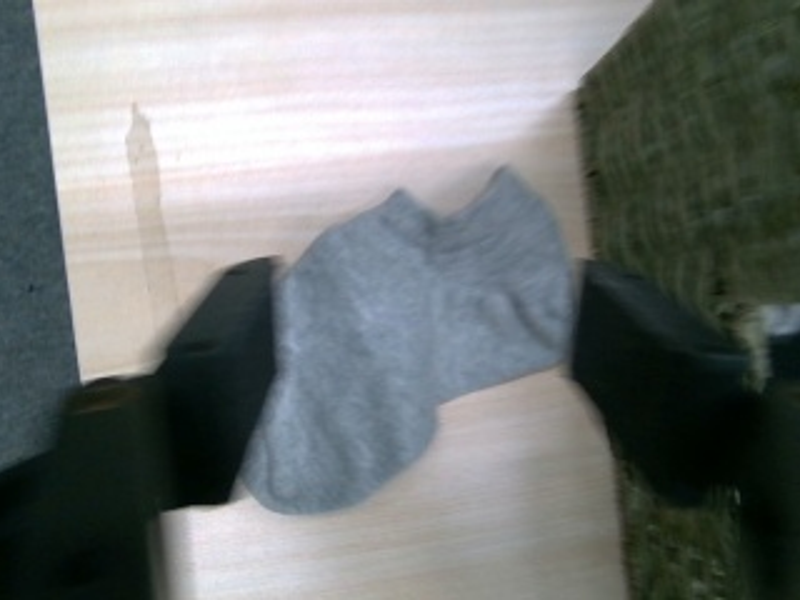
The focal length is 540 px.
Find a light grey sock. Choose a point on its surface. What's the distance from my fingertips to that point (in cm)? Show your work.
Where the fingertips would meet: at (438, 309), depth ≈ 11.2 cm
Light grey sock: at (423, 306), depth ≈ 19.3 cm
Ahead = object depth - fingertip depth = 19.3 - 11.2 = 8.1 cm
Right of the fingertips ≈ 0.2 cm
Down from the fingertips ≈ 0.0 cm
Distance = √(ahead² + right² + down²) = √(8.1² + 0.2² + 0.0²) = 8.1 cm
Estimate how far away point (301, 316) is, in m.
0.187
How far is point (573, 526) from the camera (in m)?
0.203
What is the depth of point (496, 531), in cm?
20.1
